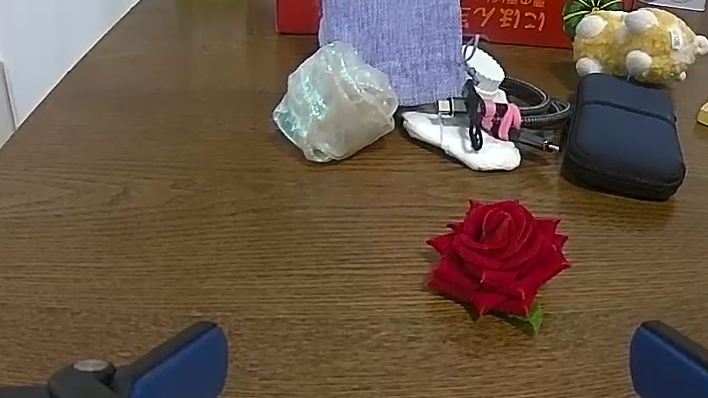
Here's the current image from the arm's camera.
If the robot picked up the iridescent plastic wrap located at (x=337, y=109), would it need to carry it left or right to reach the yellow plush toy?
right

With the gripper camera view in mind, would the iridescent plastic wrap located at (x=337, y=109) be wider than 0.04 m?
yes

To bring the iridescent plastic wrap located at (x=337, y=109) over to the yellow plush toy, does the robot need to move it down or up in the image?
up

